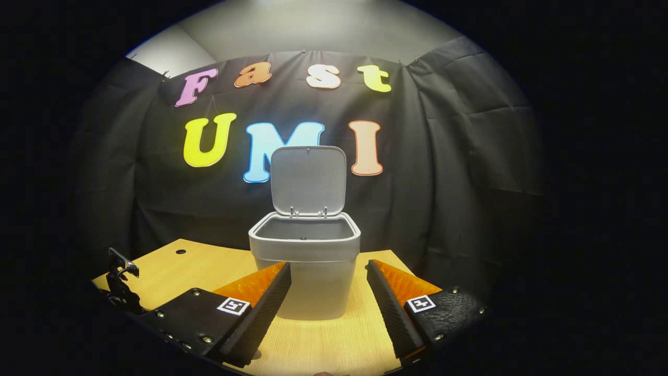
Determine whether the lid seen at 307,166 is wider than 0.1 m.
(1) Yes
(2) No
(1)
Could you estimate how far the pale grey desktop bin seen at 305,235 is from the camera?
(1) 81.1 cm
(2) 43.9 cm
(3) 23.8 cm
(2)
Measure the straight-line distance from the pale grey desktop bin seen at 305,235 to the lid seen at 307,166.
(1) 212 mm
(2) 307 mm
(1)
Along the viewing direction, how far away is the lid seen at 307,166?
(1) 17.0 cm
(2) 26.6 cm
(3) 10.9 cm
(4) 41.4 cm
(4)
